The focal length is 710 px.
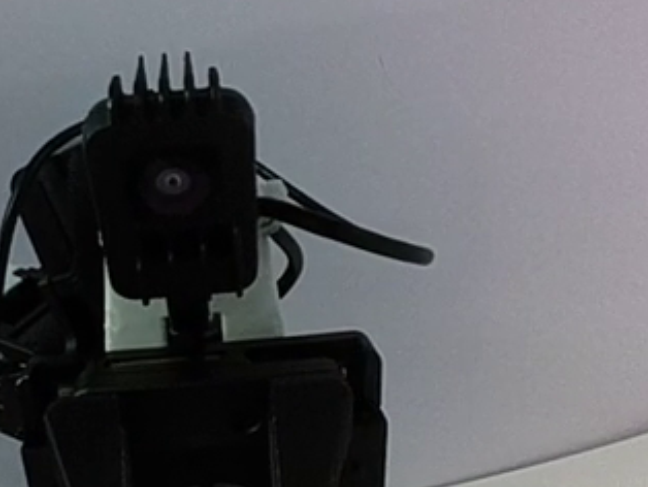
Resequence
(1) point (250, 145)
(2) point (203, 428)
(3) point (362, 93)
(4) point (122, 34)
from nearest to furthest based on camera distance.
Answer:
(1) point (250, 145), (2) point (203, 428), (4) point (122, 34), (3) point (362, 93)

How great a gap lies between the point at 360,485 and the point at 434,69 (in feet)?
1.428

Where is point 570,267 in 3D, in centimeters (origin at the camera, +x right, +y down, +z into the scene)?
(23.8, 2.1, 65.9)

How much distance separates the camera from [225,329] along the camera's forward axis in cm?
20.2

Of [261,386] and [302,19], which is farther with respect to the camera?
[302,19]

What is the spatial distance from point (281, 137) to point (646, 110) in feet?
1.132

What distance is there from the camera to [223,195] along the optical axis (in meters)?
0.152

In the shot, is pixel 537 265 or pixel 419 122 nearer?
pixel 419 122

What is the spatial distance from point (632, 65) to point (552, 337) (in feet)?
0.893

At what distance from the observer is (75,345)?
0.267 m

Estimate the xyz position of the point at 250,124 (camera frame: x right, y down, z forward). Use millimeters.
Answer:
(-15, -25, 146)

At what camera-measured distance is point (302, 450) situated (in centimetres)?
16.0

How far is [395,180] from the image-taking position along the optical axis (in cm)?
60.0

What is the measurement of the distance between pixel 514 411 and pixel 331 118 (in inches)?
14.22

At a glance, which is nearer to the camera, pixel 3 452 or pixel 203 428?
pixel 203 428

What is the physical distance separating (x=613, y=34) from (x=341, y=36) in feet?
0.823

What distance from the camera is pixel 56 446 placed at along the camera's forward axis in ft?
0.516

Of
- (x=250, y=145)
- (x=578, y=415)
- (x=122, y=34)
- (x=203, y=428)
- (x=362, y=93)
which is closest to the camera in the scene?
(x=250, y=145)

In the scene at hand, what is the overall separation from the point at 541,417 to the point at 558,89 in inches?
13.34

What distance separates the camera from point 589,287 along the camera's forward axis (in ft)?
2.204

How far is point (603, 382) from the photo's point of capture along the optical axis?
71.7 centimetres

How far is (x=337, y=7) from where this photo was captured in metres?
0.542

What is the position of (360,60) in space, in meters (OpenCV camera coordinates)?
(0.031, -0.146, 0.560)
